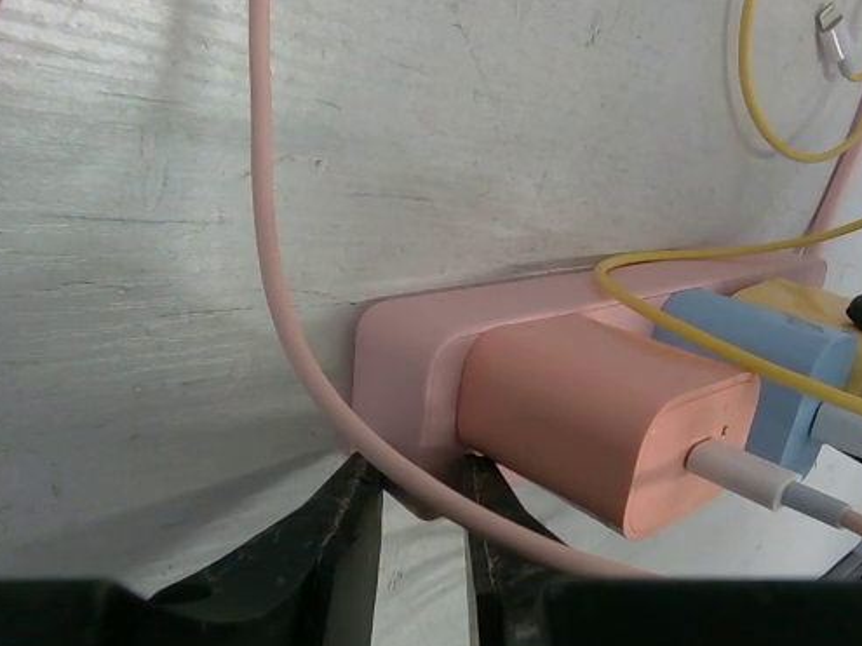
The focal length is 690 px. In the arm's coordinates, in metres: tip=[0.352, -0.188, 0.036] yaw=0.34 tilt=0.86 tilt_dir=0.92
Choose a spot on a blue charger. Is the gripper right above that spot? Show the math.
Blue charger: at (815, 350)
Spot straight below the gripper: (424, 470)
Error right in the picture ≈ 0.083 m
Error up in the picture ≈ 0.018 m
Picture right, in the arm's axes = (cos(yaw), sin(yaw)) = (cos(0.34), sin(0.34)) = (0.943, 0.333)
Picture up, in the arm's axes = (-sin(yaw), cos(yaw)) = (-0.333, 0.943)
Move = error right × picture right + error up × picture up = 0.083 × (0.943, 0.333) + 0.018 × (-0.333, 0.943) = (0.072, 0.045) m
Goal = tip + move = (0.352, -0.188) + (0.072, 0.045) = (0.424, -0.143) m
Length of the move = √(0.072² + 0.045²) = 0.085 m
Lined up (within 0.02 m)? 0.085 ≥ 0.02, so no
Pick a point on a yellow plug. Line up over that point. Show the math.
Yellow plug: at (819, 307)
Spot straight below the gripper: (424, 470)
Error right in the picture ≈ 0.124 m
Error up in the picture ≈ 0.015 m
Picture right, in the arm's axes = (cos(yaw), sin(yaw)) = (cos(0.34), sin(0.34)) = (0.943, 0.333)
Picture up, in the arm's axes = (-sin(yaw), cos(yaw)) = (-0.333, 0.943)
Move = error right × picture right + error up × picture up = 0.124 × (0.943, 0.333) + 0.015 × (-0.333, 0.943) = (0.112, 0.055) m
Goal = tip + move = (0.352, -0.188) + (0.112, 0.055) = (0.464, -0.133) m
Length of the move = √(0.112² + 0.055²) = 0.125 m
Already lined up (within 0.02 m)? 0.125 ≥ 0.02, so no
